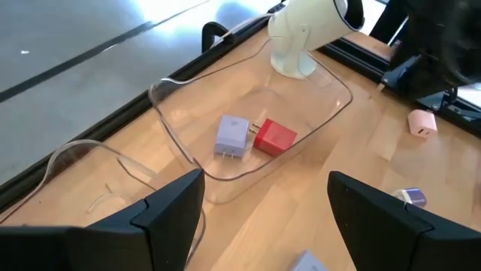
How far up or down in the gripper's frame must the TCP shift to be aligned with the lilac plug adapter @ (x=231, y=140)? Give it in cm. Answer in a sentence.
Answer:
The gripper's vertical error to the lilac plug adapter @ (x=231, y=140), expressed in its own frame, is 7.4cm down.
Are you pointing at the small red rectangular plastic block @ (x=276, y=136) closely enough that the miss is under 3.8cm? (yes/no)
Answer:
No
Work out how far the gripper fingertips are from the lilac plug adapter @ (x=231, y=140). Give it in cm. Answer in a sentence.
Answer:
The Euclidean distance from the gripper fingertips to the lilac plug adapter @ (x=231, y=140) is 26.1cm.
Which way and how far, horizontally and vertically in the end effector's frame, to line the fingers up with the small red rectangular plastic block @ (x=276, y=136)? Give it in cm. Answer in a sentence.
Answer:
The alignment correction needed for the small red rectangular plastic block @ (x=276, y=136) in gripper coordinates is 4.2cm to the right and 7.4cm down.
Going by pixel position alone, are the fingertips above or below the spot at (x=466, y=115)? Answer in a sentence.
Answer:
In the photo, the fingertips are below the spot at (x=466, y=115).
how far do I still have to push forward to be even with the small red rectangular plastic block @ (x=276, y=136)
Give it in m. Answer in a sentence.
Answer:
Projected onto the approach axis, the distance from the fingertips to the small red rectangular plastic block @ (x=276, y=136) comes to 0.268m.
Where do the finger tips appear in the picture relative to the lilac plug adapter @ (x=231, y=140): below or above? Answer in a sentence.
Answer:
The finger tips appear below the lilac plug adapter @ (x=231, y=140) in the picture.
